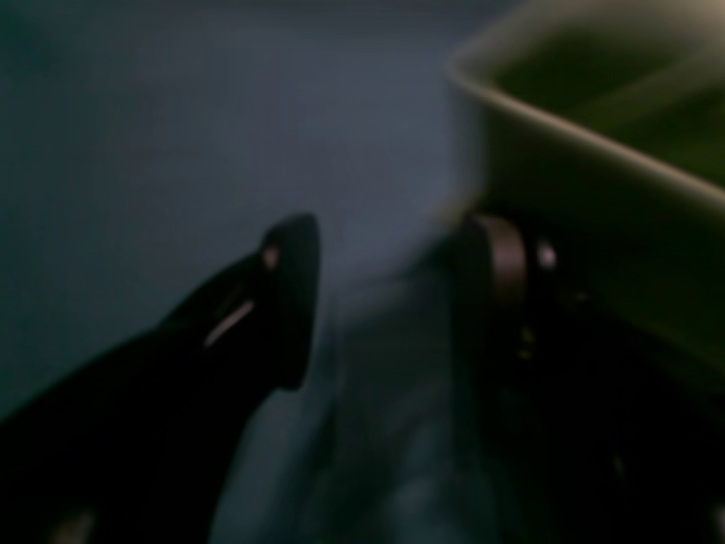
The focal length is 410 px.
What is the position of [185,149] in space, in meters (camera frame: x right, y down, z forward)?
(-0.057, -0.040, 0.140)

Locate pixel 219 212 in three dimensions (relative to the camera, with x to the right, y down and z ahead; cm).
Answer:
(-4.6, -1.9, 13.9)

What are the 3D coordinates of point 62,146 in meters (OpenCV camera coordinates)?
(-0.096, -0.040, 0.141)

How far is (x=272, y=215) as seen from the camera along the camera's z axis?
13.9cm

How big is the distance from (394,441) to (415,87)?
0.390ft

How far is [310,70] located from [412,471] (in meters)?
0.14

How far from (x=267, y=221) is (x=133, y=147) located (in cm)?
4.9

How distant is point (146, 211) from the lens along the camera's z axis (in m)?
0.14

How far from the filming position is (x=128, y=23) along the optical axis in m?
0.14

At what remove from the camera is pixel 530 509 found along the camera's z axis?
131mm

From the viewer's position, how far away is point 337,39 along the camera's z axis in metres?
0.14

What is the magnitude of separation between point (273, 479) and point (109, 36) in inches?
6.04

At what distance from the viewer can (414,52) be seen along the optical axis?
13.9 centimetres

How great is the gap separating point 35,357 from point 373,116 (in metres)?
0.13

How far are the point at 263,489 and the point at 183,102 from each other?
129 millimetres

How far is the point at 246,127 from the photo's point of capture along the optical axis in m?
0.14

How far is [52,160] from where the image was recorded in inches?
5.57

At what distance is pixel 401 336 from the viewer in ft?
0.45
